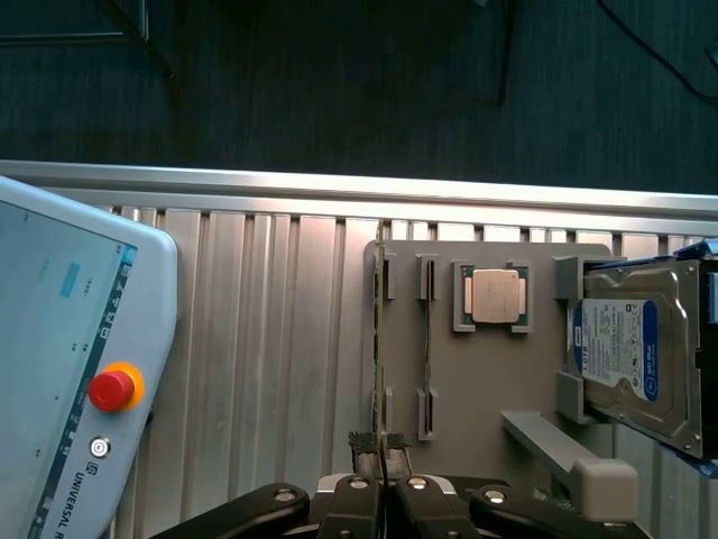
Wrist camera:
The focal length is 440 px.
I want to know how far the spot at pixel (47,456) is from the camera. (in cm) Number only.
34.7
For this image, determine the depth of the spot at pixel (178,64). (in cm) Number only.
125.6
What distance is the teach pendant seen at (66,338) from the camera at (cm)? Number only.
35.0
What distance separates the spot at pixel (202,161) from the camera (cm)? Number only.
123.0
